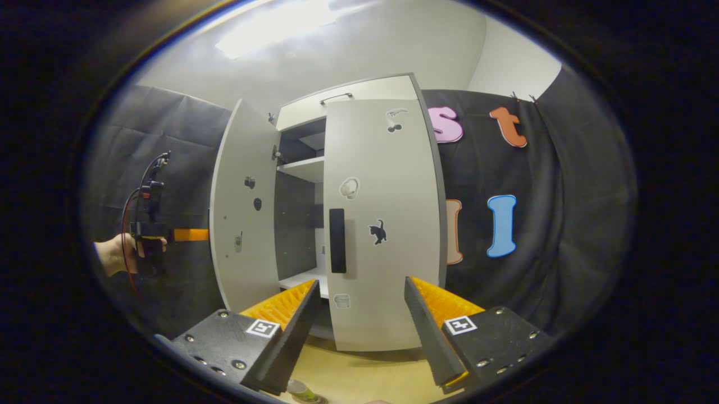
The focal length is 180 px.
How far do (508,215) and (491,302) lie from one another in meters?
0.497

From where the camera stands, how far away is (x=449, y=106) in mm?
689

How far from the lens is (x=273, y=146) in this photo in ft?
1.756

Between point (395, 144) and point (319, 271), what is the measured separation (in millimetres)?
639

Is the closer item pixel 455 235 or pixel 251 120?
pixel 251 120

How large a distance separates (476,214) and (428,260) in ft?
1.587

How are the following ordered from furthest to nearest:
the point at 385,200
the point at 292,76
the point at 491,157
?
the point at 292,76 → the point at 491,157 → the point at 385,200

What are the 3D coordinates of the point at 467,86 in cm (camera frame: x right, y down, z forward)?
(129.7, -166.2, 142.2)

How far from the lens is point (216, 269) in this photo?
0.315 metres

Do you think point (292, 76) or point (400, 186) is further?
point (292, 76)

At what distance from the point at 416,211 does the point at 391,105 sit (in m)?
0.297

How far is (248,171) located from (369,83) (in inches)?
20.23

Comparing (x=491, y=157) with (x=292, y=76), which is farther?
(x=292, y=76)

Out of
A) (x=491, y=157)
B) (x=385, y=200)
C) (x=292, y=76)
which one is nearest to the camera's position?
(x=385, y=200)

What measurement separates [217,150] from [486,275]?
1.376 metres

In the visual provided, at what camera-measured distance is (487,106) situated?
0.622 m

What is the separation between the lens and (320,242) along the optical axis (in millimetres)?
783

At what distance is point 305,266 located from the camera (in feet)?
2.281

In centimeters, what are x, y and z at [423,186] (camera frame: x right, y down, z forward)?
(13.3, -4.8, 35.8)

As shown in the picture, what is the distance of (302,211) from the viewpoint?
704mm

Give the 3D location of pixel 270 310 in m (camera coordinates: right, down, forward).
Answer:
(-0.058, 0.076, 0.088)

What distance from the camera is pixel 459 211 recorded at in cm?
68.0

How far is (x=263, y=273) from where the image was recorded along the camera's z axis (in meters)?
0.472
